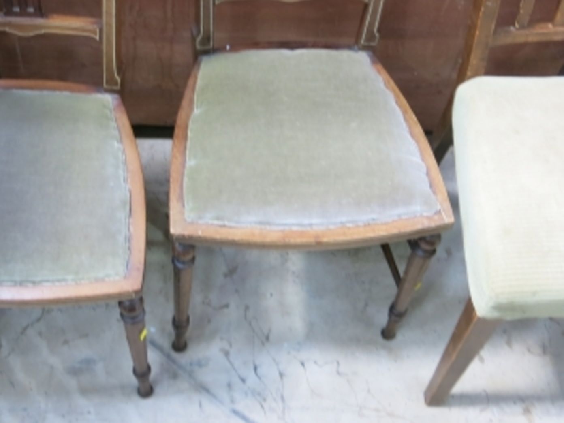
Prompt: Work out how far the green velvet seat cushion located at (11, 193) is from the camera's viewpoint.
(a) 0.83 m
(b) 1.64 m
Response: b

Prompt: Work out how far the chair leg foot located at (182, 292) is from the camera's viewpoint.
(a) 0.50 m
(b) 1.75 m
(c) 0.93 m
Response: b

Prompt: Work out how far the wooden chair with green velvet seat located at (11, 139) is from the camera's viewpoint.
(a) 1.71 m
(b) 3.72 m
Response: a

